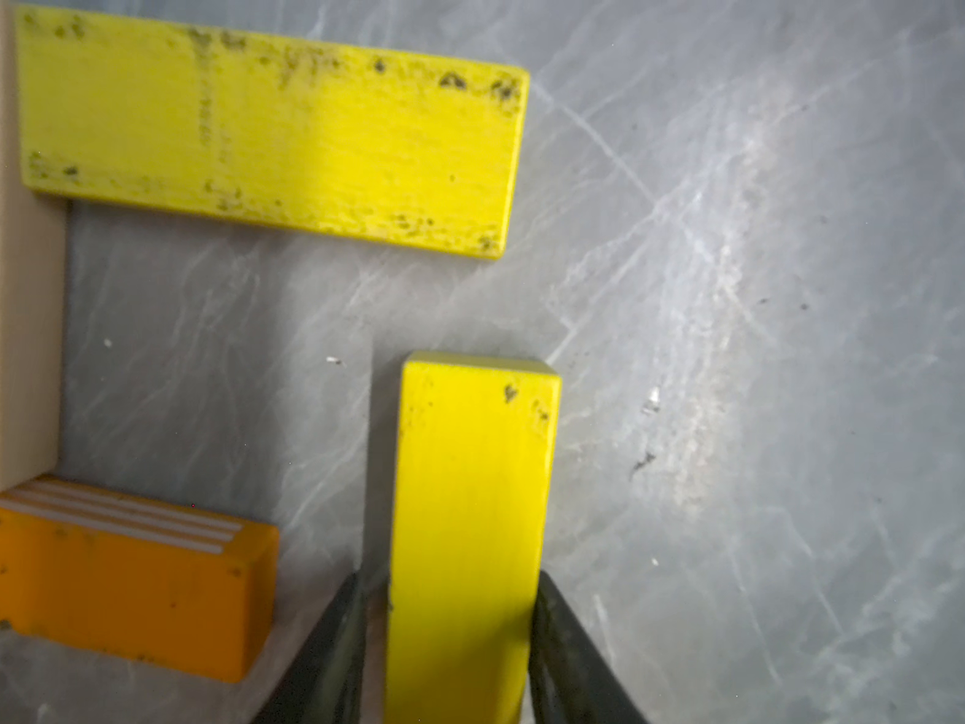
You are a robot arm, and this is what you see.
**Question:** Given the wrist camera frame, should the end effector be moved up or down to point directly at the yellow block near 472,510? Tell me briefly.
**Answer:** Up from the camera's view.

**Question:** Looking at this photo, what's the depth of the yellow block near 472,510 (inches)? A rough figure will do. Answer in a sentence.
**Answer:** That's 3 inches.

